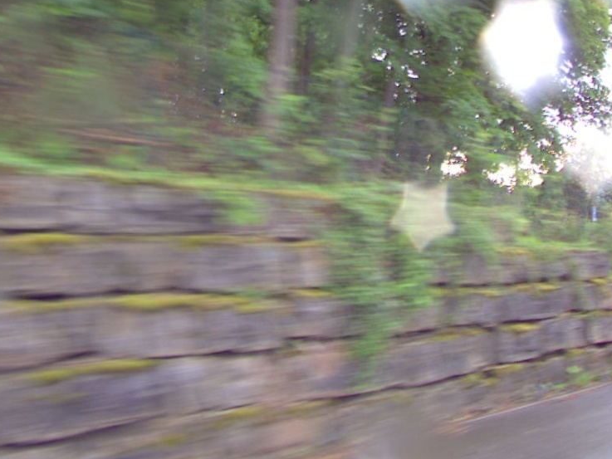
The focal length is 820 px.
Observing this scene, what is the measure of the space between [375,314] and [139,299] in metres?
2.17

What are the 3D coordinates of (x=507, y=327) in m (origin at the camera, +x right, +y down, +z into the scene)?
(1.87, 0.89, 8.06)

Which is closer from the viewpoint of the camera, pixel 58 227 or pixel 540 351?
pixel 58 227

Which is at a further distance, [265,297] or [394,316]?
[394,316]

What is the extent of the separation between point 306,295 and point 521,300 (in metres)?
3.21

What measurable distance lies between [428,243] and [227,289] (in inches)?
94.9

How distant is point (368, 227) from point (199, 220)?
1.64 meters

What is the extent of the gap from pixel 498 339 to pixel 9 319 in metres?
5.14

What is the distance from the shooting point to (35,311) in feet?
14.0

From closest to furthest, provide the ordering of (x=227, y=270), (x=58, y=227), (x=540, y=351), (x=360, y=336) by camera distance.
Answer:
(x=58, y=227) → (x=227, y=270) → (x=360, y=336) → (x=540, y=351)

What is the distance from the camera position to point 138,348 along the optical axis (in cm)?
476

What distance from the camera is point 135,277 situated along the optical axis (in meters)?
4.81

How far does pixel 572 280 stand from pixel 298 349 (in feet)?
14.8

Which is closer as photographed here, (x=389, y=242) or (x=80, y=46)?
(x=80, y=46)

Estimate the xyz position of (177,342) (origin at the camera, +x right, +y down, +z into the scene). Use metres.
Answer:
(-0.79, 0.66, 4.97)

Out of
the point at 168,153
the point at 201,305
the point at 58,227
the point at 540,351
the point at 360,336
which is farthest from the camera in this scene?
the point at 540,351

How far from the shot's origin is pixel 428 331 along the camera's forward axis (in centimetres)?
722

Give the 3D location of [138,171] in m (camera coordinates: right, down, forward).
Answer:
(-1.05, -0.35, 5.07)

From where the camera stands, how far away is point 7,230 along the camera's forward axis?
4.52m

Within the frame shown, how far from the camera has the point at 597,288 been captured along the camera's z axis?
976cm

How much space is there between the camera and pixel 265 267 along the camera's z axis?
576 cm

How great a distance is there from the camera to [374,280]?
21.1 ft

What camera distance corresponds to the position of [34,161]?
4523 mm
